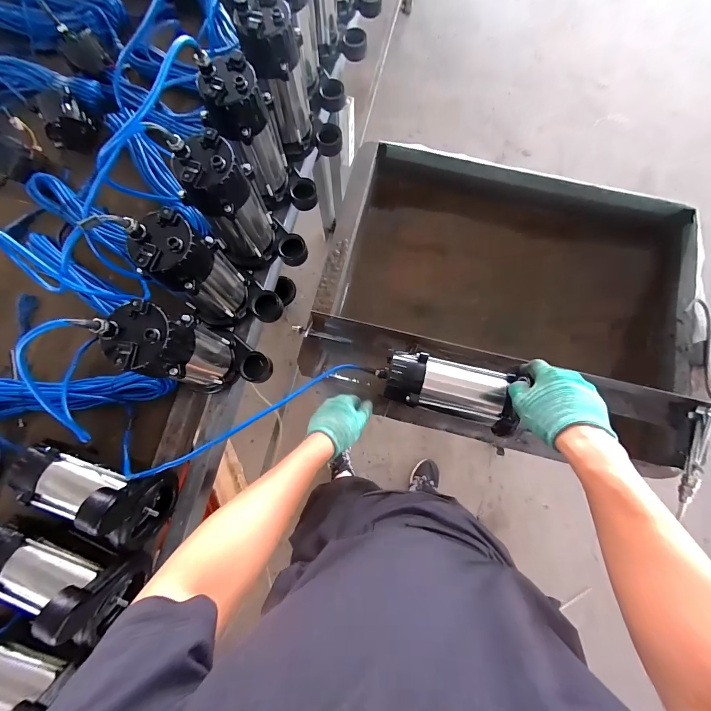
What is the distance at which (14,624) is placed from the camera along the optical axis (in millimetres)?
512

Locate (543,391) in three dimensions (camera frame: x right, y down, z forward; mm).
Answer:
(236, 45, 407)

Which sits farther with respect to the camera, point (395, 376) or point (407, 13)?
point (407, 13)

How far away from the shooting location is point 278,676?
193mm

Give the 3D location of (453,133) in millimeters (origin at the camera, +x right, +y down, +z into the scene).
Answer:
(517, -1166, 1709)

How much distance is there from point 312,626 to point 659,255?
1002 mm

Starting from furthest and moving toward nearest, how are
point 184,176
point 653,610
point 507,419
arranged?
point 507,419 > point 184,176 > point 653,610

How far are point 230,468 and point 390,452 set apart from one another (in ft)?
2.141

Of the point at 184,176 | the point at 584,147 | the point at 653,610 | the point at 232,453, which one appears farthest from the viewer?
the point at 584,147

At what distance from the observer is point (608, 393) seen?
1.997 feet

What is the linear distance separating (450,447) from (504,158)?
1.511 meters

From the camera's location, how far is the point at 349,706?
0.171 meters

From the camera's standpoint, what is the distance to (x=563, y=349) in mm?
853

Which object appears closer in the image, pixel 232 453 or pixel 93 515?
pixel 93 515

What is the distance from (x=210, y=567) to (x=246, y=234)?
0.493m

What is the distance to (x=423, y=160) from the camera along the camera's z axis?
751 mm

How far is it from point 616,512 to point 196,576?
16.46 inches

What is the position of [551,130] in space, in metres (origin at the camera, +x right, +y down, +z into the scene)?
(1.142, -1.315, 1.899)

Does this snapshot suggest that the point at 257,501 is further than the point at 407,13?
No

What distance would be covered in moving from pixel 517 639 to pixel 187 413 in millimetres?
592

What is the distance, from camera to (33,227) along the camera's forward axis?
68.9cm

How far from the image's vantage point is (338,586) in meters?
0.288

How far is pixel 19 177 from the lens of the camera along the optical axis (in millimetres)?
672
